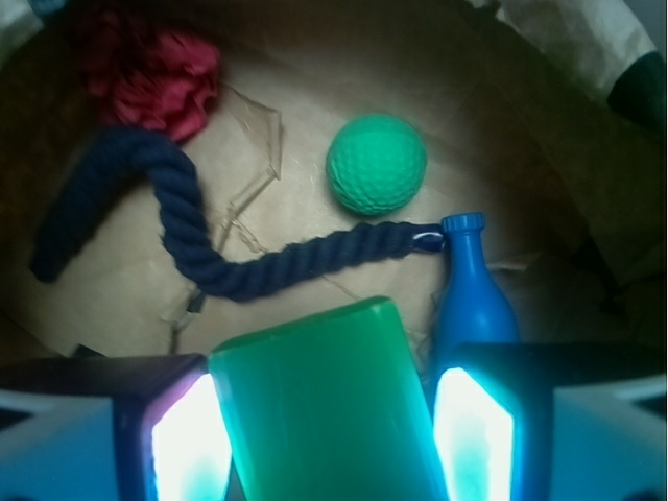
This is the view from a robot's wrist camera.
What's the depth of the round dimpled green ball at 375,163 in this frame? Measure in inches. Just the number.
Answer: 5.1
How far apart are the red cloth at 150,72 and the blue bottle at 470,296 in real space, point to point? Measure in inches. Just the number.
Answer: 6.1
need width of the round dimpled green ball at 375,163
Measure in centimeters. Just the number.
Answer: 4.0
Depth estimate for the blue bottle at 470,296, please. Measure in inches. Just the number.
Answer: 5.4
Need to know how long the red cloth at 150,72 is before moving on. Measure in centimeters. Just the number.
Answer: 6.0
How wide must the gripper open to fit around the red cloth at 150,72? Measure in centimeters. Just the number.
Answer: 3.9
